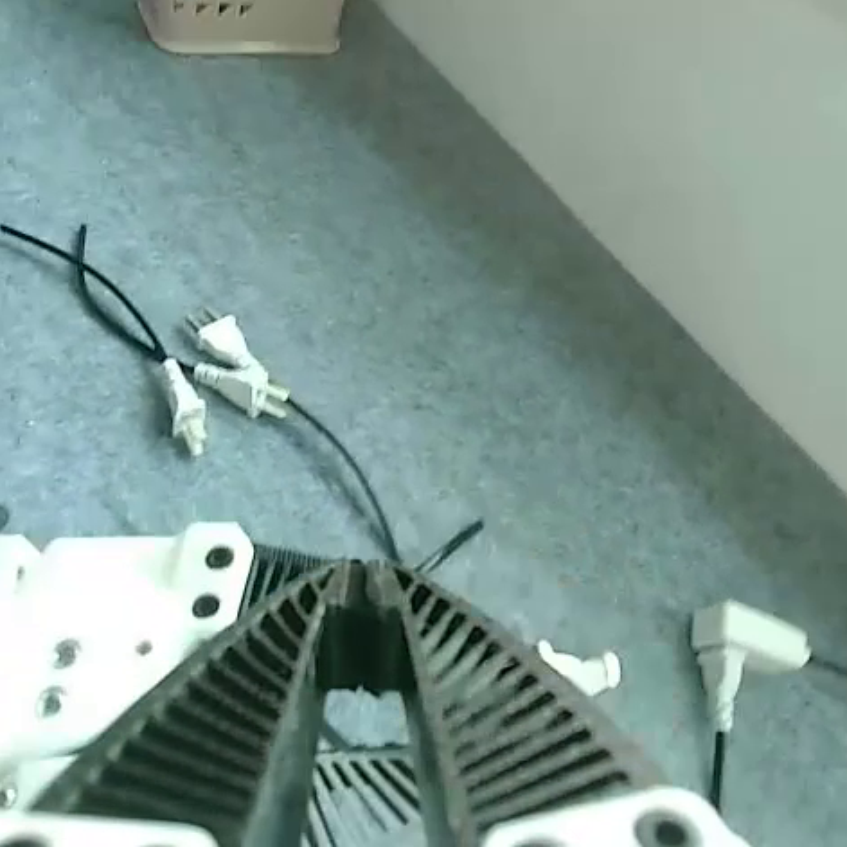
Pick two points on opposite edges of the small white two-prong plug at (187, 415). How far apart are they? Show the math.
Physical size ≈ 4.6 cm
Endpoints: (180, 367), (194, 456)
Size in the image = sqrt((194 - 180)^2 + (456 - 367)^2) = 90 px
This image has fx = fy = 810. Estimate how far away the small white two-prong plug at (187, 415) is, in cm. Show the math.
Distance from the camera = focal length * physical size / size in the image = 810 * 4.6 / 90 = 41.4 cm
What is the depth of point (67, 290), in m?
0.432
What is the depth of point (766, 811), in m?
0.377
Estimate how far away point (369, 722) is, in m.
0.348
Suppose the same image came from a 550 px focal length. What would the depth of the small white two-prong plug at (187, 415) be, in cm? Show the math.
Distance from the camera = focal length * physical size / size in the image = 550 * 4.6 / 90 = 28.1 cm
